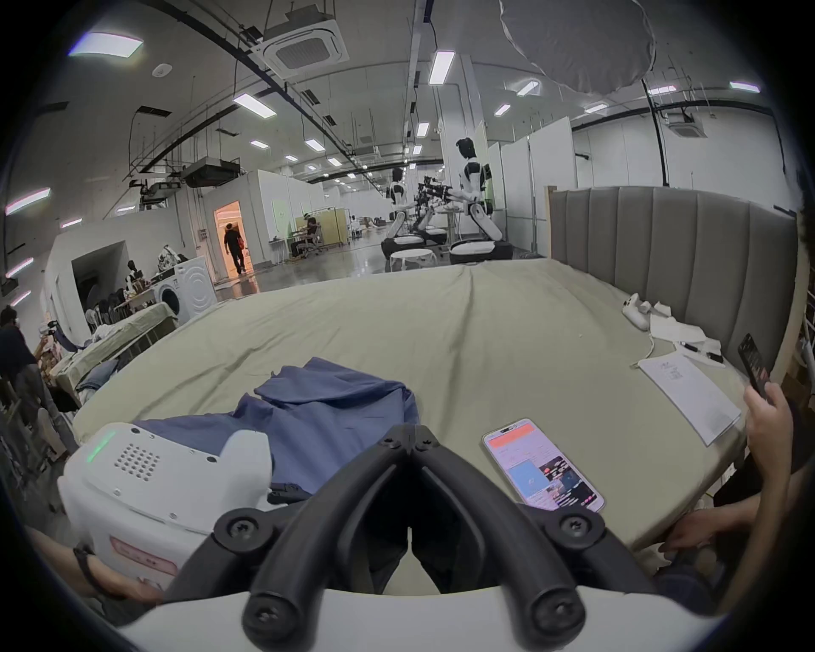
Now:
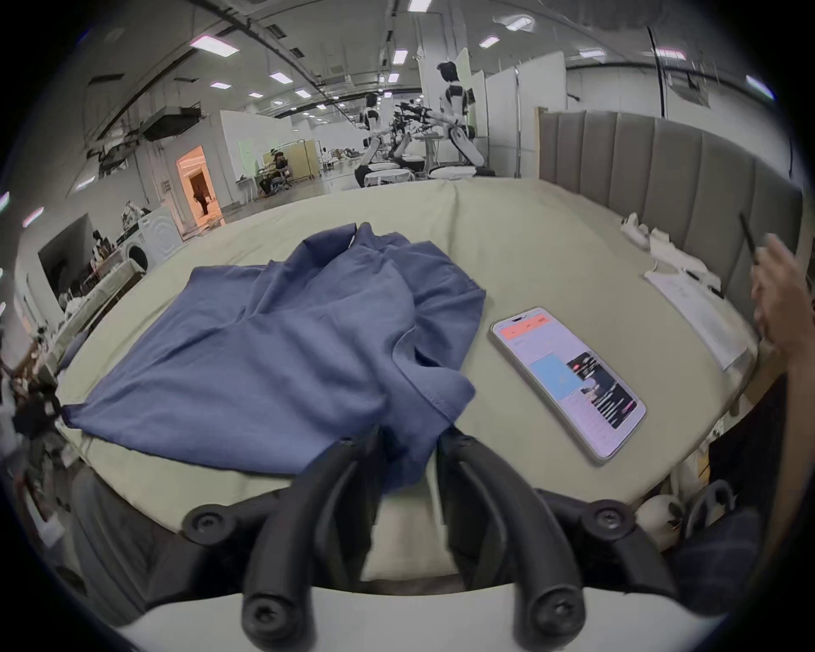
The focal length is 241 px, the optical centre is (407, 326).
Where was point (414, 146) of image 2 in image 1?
[437, 219]
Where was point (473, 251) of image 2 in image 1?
[479, 360]
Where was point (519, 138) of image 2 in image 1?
[534, 207]
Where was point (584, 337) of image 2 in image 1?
[560, 442]
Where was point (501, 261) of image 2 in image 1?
[502, 370]
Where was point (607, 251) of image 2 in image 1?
[603, 344]
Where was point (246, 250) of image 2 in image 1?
[282, 333]
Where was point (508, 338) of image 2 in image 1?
[495, 446]
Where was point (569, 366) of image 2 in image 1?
[541, 469]
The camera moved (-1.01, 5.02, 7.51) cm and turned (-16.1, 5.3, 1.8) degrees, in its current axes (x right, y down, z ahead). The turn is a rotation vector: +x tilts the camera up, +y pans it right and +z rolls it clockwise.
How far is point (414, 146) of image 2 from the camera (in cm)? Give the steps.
Same point in image 1: (437, 219)
Lens distortion: too large to triangulate
Depth by eye ≈ 420.6 cm
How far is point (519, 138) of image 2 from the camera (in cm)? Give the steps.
Same point in image 1: (534, 207)
Lens distortion: too large to triangulate
Depth by eye ≈ 234.3 cm
